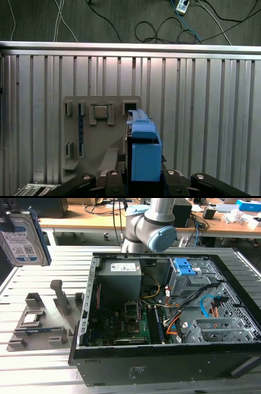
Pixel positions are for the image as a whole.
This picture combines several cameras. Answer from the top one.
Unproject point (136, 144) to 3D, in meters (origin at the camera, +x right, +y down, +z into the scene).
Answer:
(0.004, 0.031, 0.112)

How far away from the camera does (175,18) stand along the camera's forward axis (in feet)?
4.104

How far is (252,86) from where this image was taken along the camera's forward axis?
0.438 metres

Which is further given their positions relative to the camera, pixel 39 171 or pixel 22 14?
pixel 22 14

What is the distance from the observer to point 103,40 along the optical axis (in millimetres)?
1266

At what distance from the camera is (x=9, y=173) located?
0.451m

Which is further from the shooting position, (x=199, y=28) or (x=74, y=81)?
(x=199, y=28)

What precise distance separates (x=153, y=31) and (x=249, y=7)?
76.5cm

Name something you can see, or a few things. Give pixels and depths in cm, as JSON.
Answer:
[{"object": "disk", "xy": [143, 149], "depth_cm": 11.1}]

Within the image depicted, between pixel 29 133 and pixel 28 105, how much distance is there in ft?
0.258

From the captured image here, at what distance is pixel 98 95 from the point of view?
0.434 meters

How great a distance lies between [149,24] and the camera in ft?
4.122

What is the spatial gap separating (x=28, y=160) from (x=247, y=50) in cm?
67.0

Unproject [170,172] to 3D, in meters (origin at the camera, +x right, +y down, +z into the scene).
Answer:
(0.029, 0.051, 0.113)

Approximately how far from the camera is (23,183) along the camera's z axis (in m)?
0.450

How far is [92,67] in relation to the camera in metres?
0.438

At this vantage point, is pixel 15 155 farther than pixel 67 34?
No

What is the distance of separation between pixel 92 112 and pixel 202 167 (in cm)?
33.8
